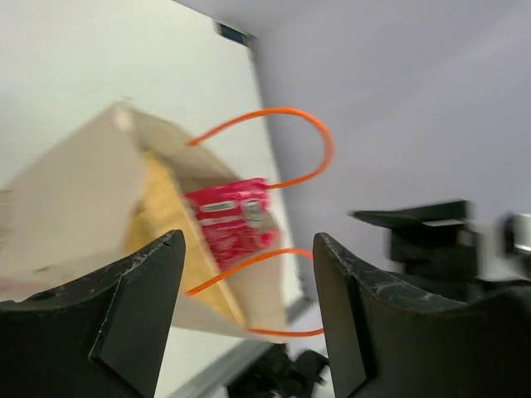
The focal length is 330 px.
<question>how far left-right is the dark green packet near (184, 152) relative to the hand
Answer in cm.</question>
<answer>I'd need a view that shows the dark green packet, and this one doesn't.</answer>
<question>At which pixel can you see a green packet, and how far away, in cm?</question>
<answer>I'd need a view that shows the green packet, and this one doesn't.</answer>
